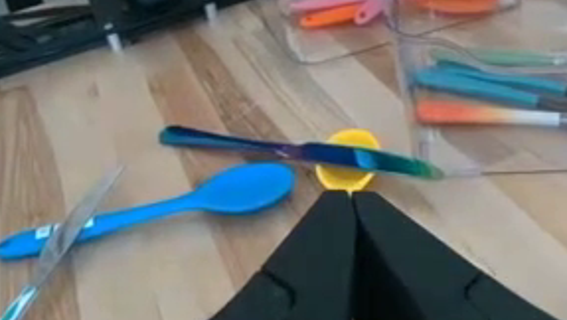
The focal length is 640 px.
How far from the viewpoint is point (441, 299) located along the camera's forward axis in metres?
0.070

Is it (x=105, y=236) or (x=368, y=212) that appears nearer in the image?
(x=368, y=212)

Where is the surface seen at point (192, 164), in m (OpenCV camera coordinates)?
(-0.067, 0.003, 0.479)

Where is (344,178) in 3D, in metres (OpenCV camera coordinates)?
(0.040, 0.011, 0.420)

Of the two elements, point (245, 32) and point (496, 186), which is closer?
point (496, 186)

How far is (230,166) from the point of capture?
0.447 meters

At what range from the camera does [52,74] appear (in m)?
0.641

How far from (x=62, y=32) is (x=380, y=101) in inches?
13.95

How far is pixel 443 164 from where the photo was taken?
432mm

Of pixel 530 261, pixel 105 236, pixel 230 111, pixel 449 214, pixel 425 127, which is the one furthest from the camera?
pixel 230 111

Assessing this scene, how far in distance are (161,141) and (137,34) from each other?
20.6cm

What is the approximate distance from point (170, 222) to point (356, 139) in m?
0.138

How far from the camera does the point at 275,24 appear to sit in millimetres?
635

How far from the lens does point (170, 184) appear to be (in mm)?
466

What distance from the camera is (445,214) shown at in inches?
15.64

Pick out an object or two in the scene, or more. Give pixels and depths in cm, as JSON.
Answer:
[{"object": "blue spoon", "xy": [153, 210], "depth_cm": 42.6}]

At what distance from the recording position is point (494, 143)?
17.41 inches

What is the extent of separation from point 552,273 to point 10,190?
1.249ft
